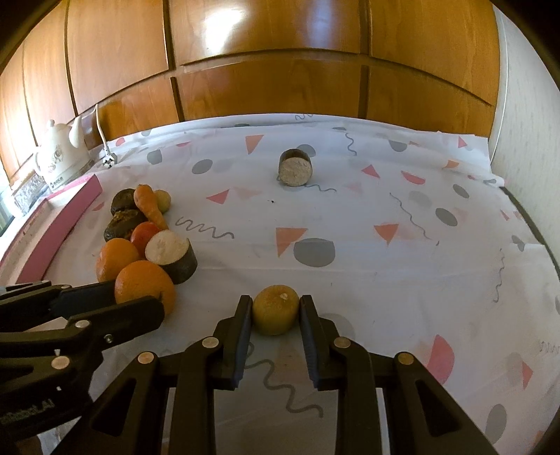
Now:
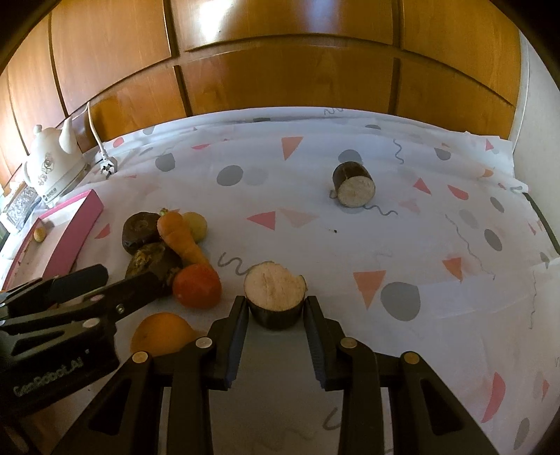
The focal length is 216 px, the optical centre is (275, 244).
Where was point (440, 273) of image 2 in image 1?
[368, 235]
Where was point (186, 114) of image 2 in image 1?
[179, 119]
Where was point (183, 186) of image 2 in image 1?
[165, 174]
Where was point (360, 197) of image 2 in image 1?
[300, 176]
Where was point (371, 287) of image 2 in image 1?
[288, 239]
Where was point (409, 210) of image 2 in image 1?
[350, 188]
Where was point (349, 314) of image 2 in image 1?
[264, 257]
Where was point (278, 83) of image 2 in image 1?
[257, 93]
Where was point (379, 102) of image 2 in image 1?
[349, 107]
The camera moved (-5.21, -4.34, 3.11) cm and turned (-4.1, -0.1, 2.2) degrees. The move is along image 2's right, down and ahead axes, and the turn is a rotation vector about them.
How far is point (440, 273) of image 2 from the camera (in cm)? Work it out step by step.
Same point in image 1: (368, 235)
Lens distortion: too large to triangulate
Estimated depth ≈ 12.9 cm
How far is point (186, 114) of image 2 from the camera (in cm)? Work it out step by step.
Same point in image 1: (179, 119)
Lens distortion: too large to triangulate
Estimated depth ≈ 33.5 cm
